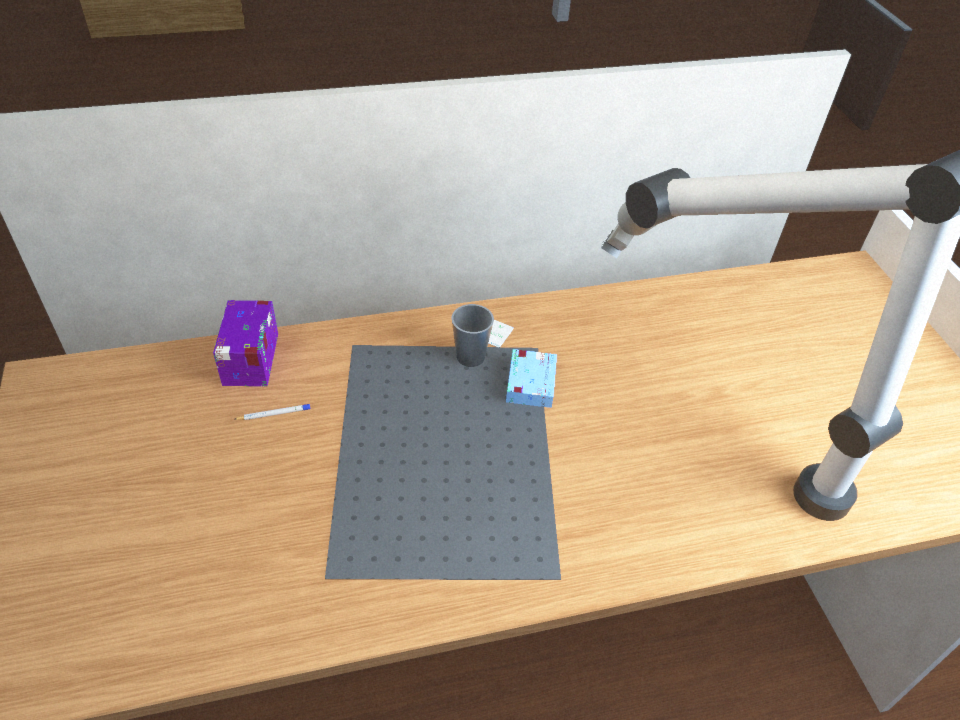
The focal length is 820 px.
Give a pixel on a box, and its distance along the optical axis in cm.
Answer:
[246,343], 122.0 cm

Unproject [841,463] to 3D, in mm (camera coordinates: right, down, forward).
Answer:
(474, 136, 1076)

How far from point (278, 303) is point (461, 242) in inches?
15.40

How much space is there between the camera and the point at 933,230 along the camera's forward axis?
84.5 centimetres

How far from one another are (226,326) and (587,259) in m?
0.84

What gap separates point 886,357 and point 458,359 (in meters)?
0.62

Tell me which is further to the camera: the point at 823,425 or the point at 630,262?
the point at 630,262

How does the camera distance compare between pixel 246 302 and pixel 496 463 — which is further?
pixel 246 302

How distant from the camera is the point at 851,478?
109.3cm

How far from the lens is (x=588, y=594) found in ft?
3.44

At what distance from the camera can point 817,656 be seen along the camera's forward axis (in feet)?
5.92

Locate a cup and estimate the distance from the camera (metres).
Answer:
(472,342), 1.258 metres

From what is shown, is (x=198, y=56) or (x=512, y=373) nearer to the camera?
(x=512, y=373)

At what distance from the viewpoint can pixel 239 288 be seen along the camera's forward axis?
1614mm

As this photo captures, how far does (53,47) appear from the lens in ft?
11.58

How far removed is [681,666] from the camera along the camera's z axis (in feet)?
5.82

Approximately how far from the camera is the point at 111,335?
1.62m

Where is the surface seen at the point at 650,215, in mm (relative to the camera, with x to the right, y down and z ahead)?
(213, -181, 1025)

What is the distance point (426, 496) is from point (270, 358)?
1.142 ft
